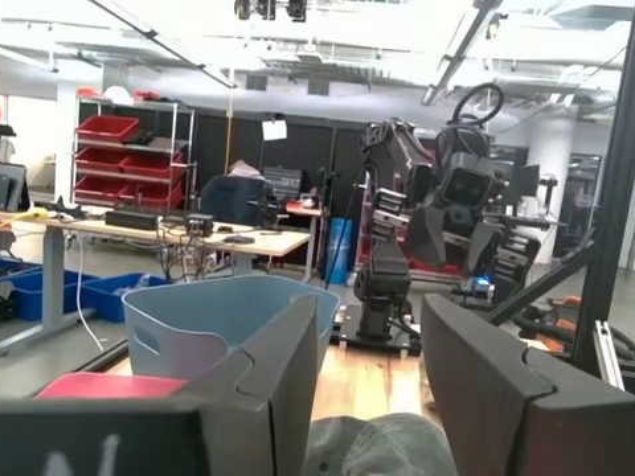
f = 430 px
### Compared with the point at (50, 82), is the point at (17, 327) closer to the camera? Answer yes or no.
yes

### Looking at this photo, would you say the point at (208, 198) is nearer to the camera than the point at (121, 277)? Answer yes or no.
yes

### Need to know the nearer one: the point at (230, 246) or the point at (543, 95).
the point at (230, 246)

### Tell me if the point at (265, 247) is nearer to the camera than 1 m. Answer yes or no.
no

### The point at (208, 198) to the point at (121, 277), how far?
1.1 m

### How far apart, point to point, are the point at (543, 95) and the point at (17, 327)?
5.2 m

